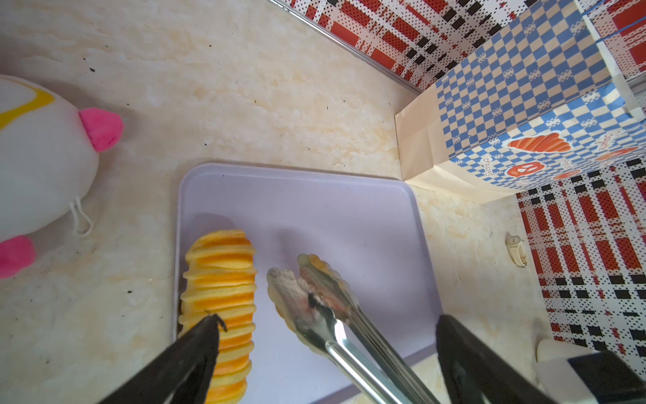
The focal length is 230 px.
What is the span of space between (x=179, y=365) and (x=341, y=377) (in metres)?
0.269

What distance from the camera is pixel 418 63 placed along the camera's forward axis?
0.584 m

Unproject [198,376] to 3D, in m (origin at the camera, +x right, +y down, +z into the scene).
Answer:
(-0.046, 0.059, 0.081)

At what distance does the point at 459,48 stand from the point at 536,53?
0.304 m

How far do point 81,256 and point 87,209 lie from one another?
0.040m

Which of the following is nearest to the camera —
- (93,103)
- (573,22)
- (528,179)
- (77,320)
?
(77,320)

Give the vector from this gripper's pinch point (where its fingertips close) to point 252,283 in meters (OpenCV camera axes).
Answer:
(-0.073, 0.026, 0.128)

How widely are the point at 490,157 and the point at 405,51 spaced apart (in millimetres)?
354

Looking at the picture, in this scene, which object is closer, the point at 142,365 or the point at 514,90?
the point at 142,365

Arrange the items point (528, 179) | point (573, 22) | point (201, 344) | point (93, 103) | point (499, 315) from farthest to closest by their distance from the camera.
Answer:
point (499, 315) → point (528, 179) → point (573, 22) → point (93, 103) → point (201, 344)

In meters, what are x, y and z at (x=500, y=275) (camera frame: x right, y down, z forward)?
(0.401, 0.165, 0.527)

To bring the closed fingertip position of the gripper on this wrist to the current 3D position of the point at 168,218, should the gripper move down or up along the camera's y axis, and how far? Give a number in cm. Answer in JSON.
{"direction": "up", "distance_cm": 3.2}

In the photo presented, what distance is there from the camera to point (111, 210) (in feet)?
0.719

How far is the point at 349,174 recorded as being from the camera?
38.6 centimetres

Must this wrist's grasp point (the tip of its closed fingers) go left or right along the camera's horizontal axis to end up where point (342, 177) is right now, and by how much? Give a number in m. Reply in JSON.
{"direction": "right", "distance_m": 0.024}

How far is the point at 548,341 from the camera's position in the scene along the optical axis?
50.9 centimetres

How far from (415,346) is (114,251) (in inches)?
15.47

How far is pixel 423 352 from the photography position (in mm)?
345

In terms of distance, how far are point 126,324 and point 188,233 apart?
87 millimetres

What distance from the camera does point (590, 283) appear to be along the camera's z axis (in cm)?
58.0

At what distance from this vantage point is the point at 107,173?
0.740 feet

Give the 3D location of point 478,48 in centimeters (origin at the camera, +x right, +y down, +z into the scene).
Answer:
(23.4, -21.9, 35.4)

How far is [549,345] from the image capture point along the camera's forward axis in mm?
499

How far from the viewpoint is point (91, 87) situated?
0.787ft

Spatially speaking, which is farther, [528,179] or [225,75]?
[528,179]

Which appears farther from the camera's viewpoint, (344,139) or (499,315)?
(499,315)

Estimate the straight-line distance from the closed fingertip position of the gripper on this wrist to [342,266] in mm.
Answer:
235
